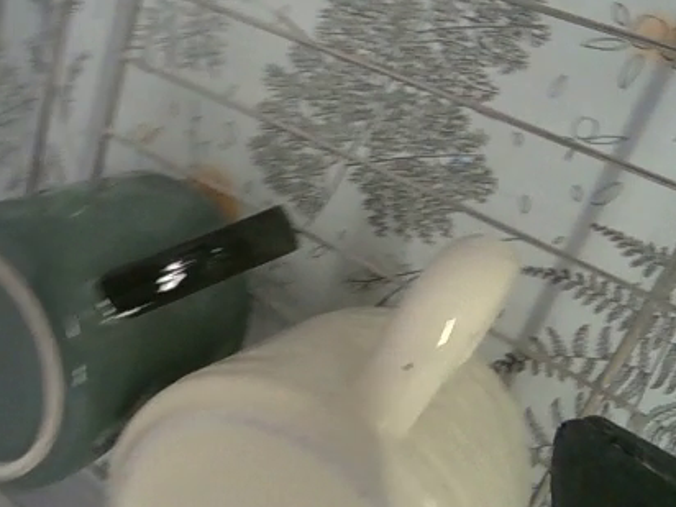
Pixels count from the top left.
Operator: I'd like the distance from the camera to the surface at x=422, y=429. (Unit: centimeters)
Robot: Approx. 16.5 centimeters
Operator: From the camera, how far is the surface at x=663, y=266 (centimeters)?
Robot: Approx. 22.9 centimeters
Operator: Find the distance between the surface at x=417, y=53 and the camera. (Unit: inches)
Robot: Approx. 9.4 inches
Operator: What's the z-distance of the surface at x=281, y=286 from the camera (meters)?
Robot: Approx. 0.281 meters
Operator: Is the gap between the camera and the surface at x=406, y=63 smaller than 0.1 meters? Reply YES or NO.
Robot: NO
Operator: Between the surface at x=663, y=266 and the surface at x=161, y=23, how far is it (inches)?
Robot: Approx. 7.7 inches
